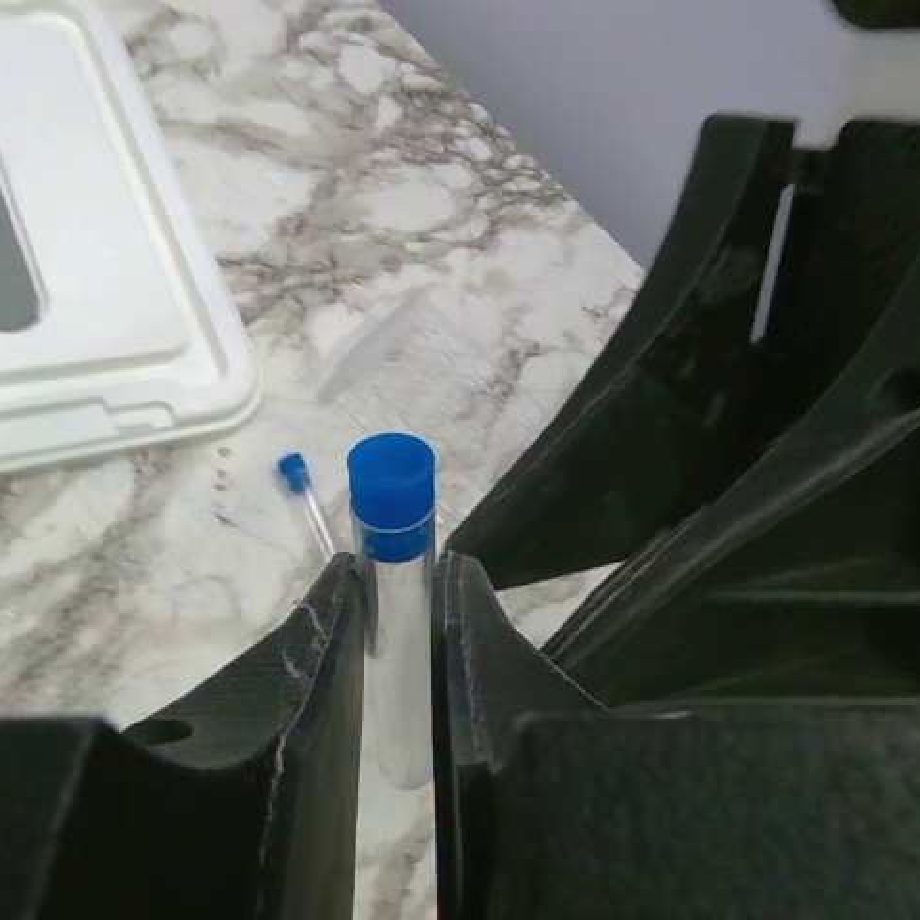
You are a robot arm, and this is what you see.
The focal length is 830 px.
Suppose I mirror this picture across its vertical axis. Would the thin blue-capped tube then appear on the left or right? right
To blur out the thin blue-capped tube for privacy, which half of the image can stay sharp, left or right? right
